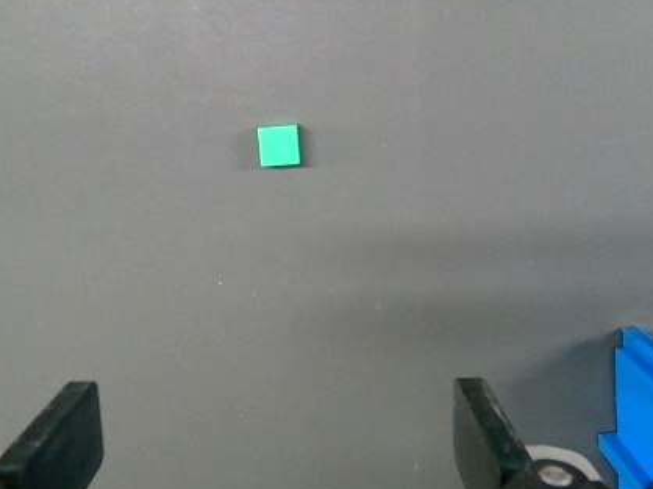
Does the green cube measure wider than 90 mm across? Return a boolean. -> False
